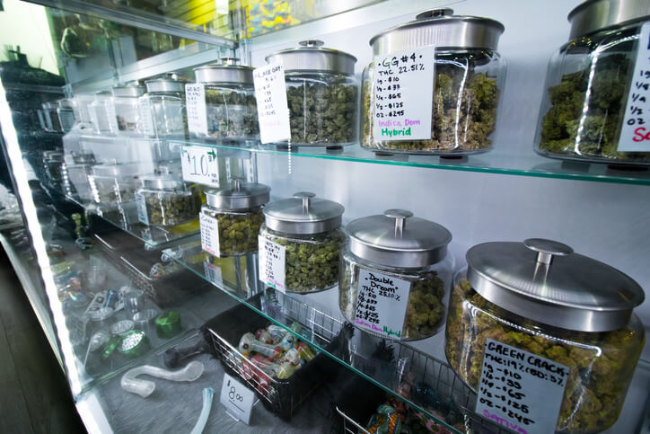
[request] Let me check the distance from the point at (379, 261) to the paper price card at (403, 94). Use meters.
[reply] 0.215 m
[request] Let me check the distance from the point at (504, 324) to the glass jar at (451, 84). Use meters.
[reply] 0.273 m
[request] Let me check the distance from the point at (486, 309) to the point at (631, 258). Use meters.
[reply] 0.221 m
